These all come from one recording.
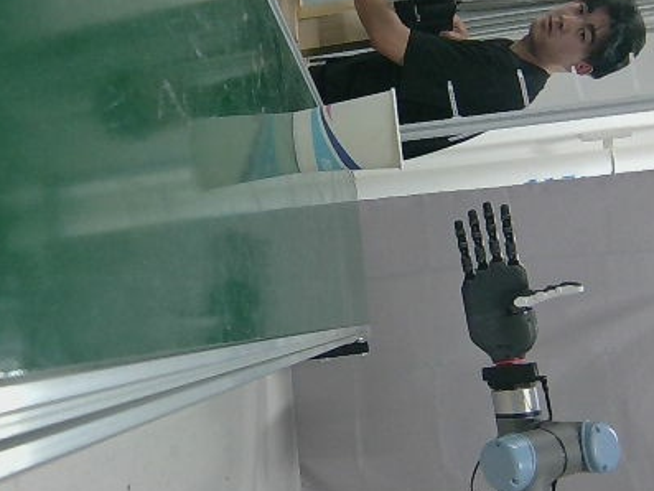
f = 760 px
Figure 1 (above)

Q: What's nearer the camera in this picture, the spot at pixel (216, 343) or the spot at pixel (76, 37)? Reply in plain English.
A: The spot at pixel (76, 37).
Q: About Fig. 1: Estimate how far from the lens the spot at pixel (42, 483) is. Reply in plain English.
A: Looks like 0.56 metres.
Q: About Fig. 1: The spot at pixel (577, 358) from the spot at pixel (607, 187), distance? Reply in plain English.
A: They're about 0.36 metres apart.
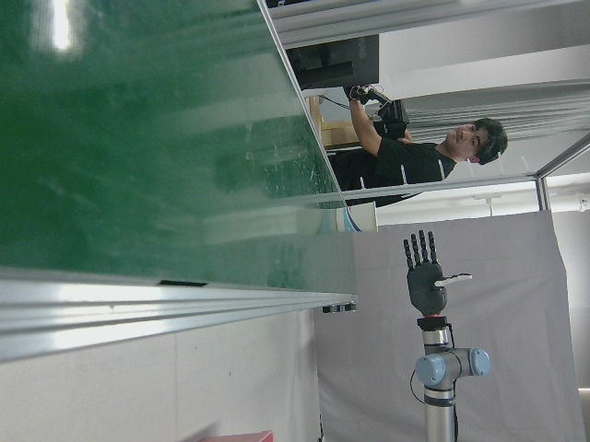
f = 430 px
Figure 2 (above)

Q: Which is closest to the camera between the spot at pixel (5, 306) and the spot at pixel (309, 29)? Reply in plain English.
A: The spot at pixel (5, 306) is in front.
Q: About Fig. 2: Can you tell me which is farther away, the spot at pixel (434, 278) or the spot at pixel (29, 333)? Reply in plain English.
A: the spot at pixel (434, 278)
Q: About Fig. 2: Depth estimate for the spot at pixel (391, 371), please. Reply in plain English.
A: The camera is 1.65 metres from the spot at pixel (391, 371).
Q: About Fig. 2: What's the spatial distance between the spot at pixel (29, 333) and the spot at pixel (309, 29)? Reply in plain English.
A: Around 0.59 metres, point to point.
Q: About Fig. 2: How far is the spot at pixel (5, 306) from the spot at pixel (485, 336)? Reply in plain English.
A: Just about 1.72 metres.
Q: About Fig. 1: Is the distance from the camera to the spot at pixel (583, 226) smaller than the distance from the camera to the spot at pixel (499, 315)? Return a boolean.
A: False
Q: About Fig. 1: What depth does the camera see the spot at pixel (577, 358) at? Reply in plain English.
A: Close to 1.62 metres.
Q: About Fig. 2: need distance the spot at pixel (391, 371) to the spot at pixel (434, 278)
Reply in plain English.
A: Roughly 0.51 metres.
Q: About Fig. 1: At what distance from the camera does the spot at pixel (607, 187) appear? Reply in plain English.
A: Looks like 1.64 metres.
